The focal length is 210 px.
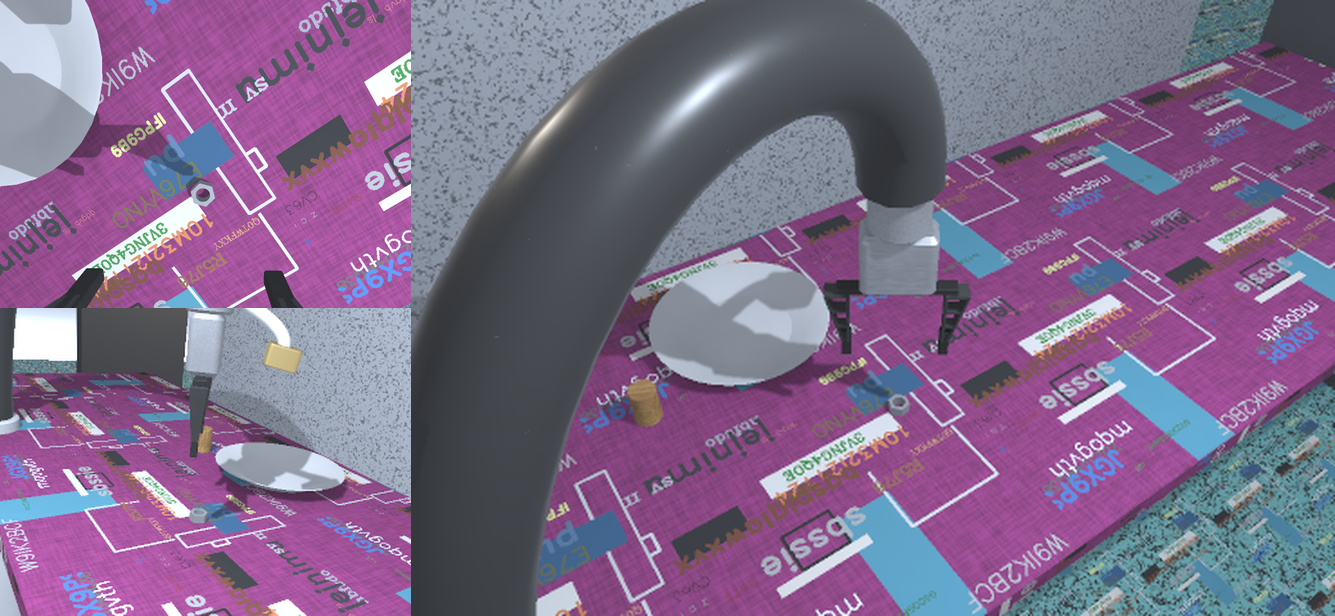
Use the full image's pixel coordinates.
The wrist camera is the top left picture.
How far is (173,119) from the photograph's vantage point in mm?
188

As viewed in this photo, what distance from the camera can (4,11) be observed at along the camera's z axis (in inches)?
6.76

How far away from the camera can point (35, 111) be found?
18.5 cm

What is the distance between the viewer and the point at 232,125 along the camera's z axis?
188 mm

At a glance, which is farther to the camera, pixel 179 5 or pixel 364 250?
pixel 364 250

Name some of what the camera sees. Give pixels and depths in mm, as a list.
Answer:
- nut [203, 200]: 194 mm

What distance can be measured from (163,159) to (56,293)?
7.13 inches

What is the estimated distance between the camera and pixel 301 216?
20.1 cm

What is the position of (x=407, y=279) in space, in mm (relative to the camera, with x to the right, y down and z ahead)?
(198, 123, 210)

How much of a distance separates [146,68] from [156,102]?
1.12 inches

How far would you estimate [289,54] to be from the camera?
17.7 cm

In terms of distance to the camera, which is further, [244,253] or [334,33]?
[244,253]

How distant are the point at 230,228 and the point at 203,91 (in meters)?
0.129

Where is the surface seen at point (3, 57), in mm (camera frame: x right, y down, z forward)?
(-168, -80, 178)

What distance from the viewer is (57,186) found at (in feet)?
0.656

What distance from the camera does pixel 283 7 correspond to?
171 millimetres

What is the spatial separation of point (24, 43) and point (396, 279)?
1.311 feet
